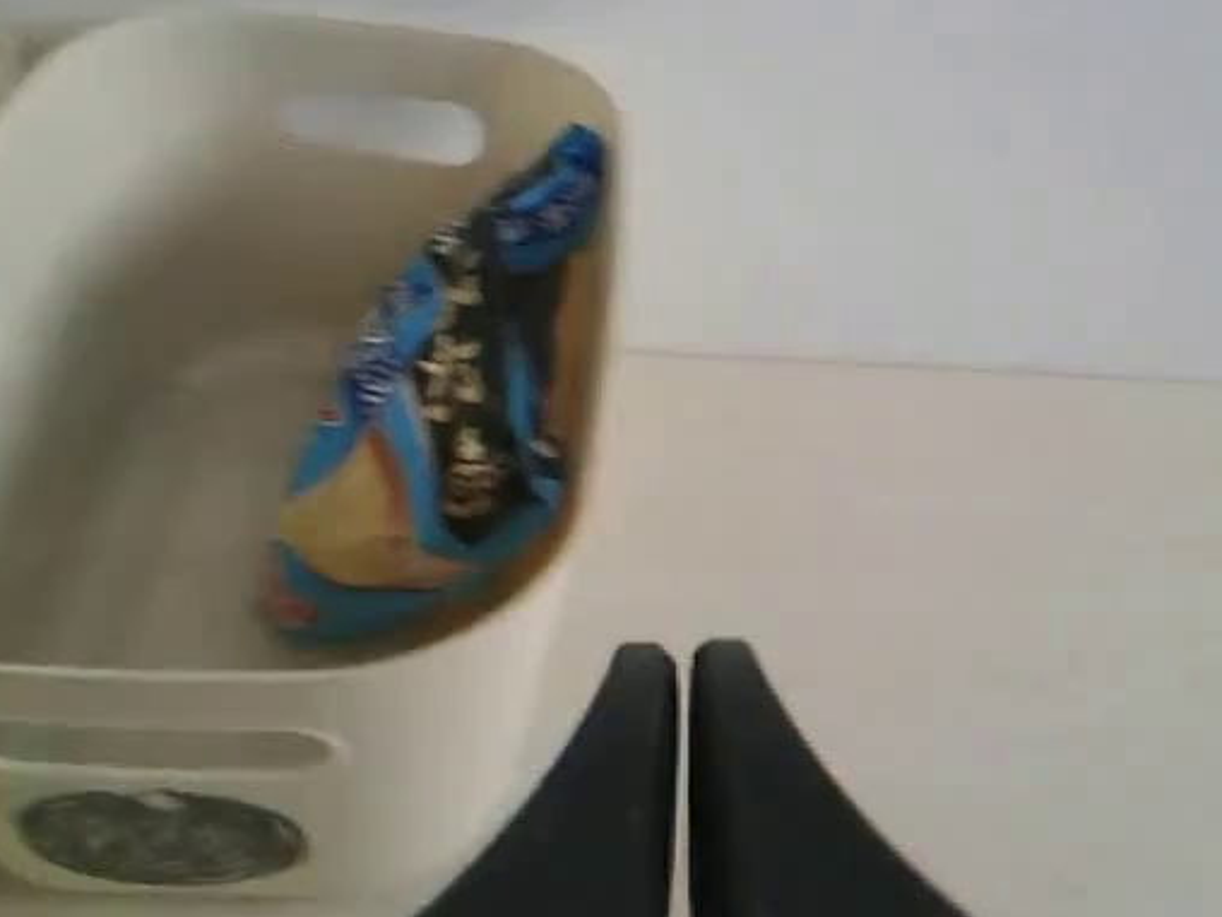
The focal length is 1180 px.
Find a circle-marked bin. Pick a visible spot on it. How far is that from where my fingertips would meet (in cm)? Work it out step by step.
Where the fingertips would meet: at (692, 721), depth ≈ 12.0 cm
Circle-marked bin: at (159, 258), depth ≈ 42.4 cm
Forward = object depth - fingertip depth = 42.4 - 12.0 = 30.4 cm
Right of the fingertips ≈ -19.0 cm
Down from the fingertips ≈ -8.4 cm
Distance = sqrt(forward^2 + right^2 + down^2) = sqrt(30.4^2 + (-19.0)^2 + (-8.4)^2) = 36.8 cm
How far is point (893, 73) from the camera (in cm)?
42.0
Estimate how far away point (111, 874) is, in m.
0.315
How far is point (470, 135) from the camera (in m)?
0.433
